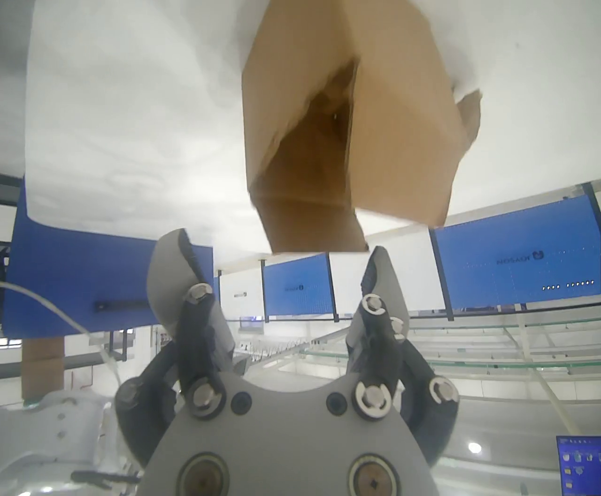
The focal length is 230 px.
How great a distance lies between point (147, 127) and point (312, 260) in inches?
134.33

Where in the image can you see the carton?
(349, 117)

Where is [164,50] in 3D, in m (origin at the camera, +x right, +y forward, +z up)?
(-0.070, 0.116, 0.109)

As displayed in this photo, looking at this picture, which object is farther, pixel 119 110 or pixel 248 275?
pixel 248 275

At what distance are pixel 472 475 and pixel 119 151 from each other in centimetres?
480.9

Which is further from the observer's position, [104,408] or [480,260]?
[480,260]

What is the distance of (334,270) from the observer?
130.85 inches

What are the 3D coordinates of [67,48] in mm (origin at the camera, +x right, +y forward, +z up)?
(-121, 104, 107)

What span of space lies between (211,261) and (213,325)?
58.8 cm

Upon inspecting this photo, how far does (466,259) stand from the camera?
2610 millimetres

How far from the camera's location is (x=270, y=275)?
3956 mm

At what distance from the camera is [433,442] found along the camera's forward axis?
0.211ft

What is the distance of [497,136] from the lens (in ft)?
0.720

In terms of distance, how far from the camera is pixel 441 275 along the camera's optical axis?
2.677m

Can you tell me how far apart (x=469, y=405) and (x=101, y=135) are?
5.985 meters

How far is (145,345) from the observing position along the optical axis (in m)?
4.775

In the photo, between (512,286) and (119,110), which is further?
(512,286)

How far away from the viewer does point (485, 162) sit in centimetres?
27.6
